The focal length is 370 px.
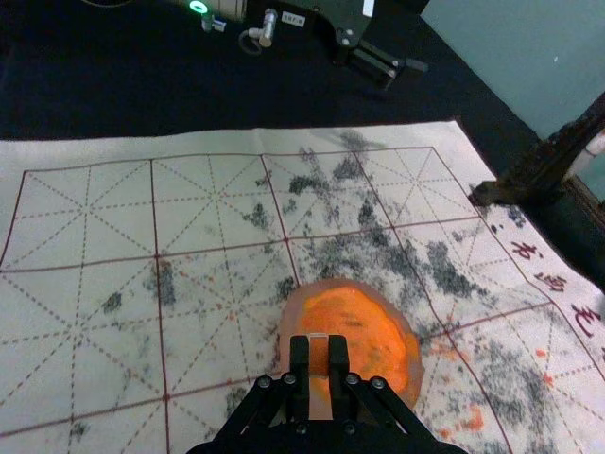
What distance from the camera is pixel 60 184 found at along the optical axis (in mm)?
294

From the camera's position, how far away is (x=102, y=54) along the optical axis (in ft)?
1.334

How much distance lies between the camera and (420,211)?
0.347m

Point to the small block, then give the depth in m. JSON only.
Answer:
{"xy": [319, 356], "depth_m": 0.151}

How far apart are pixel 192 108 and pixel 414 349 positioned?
0.997 ft

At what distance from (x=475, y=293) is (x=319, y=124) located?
0.227 m

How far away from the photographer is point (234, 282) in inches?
10.61

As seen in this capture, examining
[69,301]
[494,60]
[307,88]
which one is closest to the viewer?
[69,301]

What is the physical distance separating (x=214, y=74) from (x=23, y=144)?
7.96 inches

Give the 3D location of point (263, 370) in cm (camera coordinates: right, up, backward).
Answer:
(-2.3, -9.1, -23.6)

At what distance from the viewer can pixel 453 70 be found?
53.0cm

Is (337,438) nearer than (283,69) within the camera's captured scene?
Yes

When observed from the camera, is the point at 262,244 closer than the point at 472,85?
Yes

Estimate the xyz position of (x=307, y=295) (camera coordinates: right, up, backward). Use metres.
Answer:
(0.005, -0.047, -0.257)

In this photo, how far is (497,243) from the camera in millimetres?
337

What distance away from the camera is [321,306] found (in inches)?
10.02

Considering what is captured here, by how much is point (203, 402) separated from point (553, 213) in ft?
1.209

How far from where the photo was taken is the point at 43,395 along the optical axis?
0.679 feet
